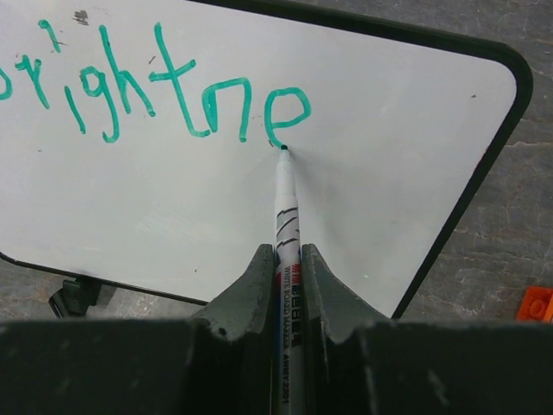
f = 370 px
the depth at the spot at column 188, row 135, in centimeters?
18.3 cm
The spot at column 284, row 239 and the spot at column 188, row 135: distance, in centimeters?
7.9 cm
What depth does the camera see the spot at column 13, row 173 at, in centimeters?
22.4 cm
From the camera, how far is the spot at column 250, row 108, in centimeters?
16.7 cm
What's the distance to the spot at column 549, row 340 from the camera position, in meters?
0.032 m
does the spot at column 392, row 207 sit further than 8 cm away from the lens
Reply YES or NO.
YES
